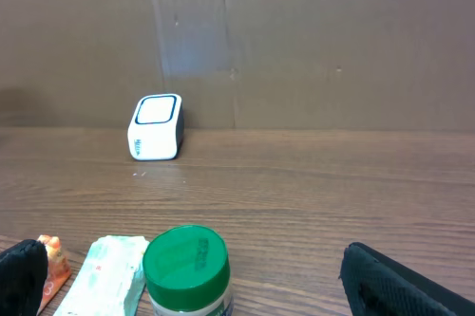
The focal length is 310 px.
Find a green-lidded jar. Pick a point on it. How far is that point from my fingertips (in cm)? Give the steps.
Where the fingertips would meet: at (195, 256), depth ≈ 9.5 cm
Green-lidded jar: at (186, 265), depth ≈ 22.6 cm
Forward = object depth - fingertip depth = 22.6 - 9.5 = 13.1 cm
Right of the fingertips ≈ -0.7 cm
Down from the fingertips ≈ 5.4 cm
Distance = √(forward² + right² + down²) = √(13.1² + (-0.7)² + 5.4²) = 14.2 cm
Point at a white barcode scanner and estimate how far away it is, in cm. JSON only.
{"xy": [155, 134], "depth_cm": 54.2}
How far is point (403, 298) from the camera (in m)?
0.07
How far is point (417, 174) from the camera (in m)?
0.43
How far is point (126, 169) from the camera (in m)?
0.55
